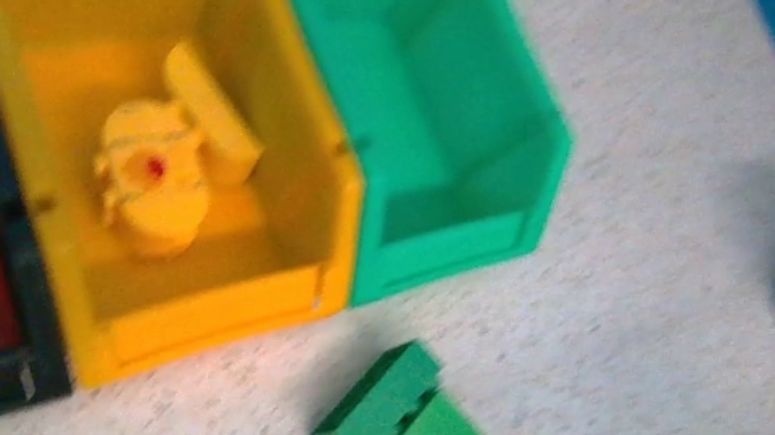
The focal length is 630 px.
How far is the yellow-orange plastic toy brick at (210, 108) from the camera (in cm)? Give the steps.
Physical size ≈ 6.8 cm
Edge pixels: (181, 42), (242, 181)
Apparent size = √((242 − 181)² + (181 − 42)²) = 152 px
Distance from the camera = focal length × physical size ÷ apparent size = 630 × 6.8 ÷ 152 = 28.2 cm
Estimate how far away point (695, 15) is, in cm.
50.0
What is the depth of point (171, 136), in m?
0.273
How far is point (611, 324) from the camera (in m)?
0.383
